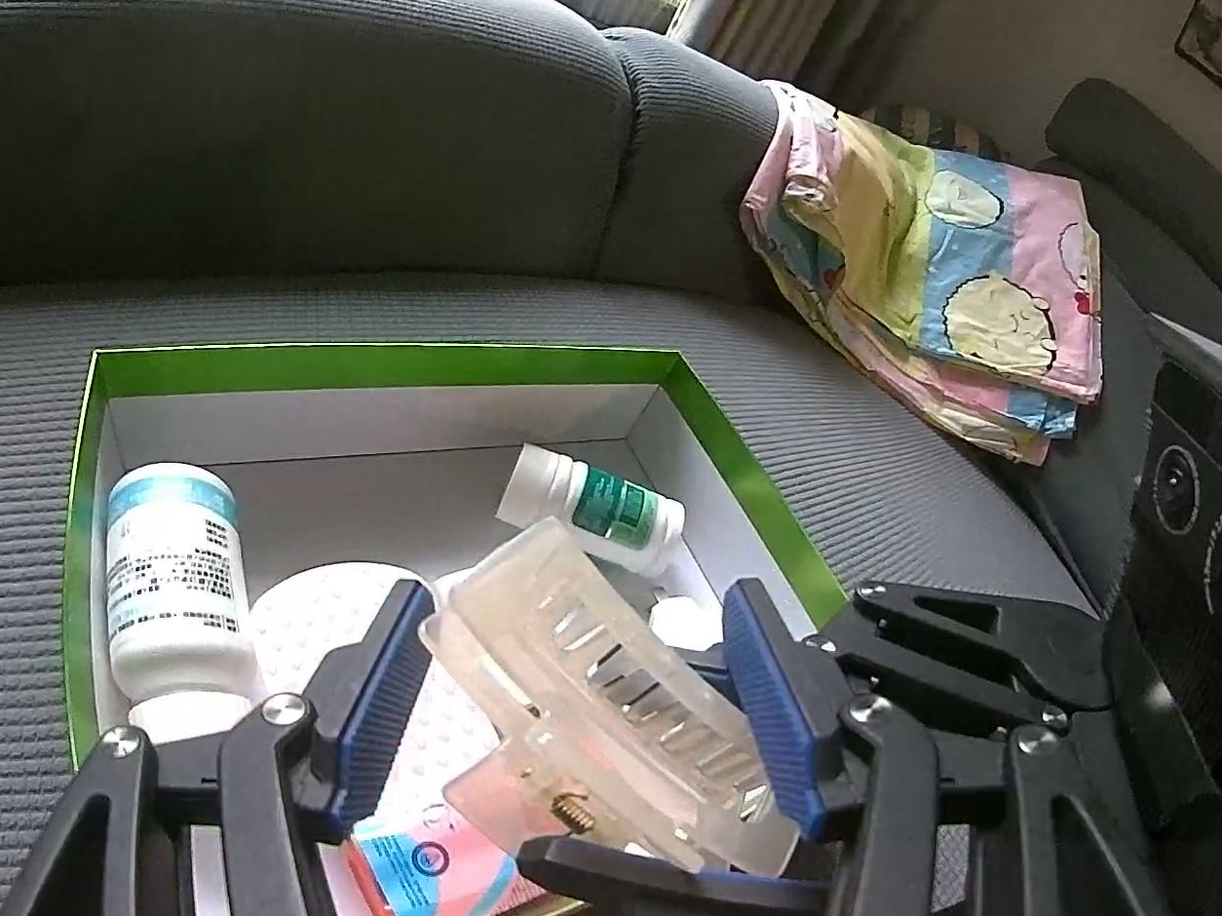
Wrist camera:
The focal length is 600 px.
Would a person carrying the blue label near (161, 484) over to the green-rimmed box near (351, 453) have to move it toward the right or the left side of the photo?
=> right
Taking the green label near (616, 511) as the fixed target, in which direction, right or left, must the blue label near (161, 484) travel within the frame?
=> right
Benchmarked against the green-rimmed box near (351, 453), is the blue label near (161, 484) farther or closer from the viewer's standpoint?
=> closer
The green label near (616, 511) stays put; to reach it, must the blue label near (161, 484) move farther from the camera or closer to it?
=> farther
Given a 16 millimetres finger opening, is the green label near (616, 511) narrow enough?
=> no
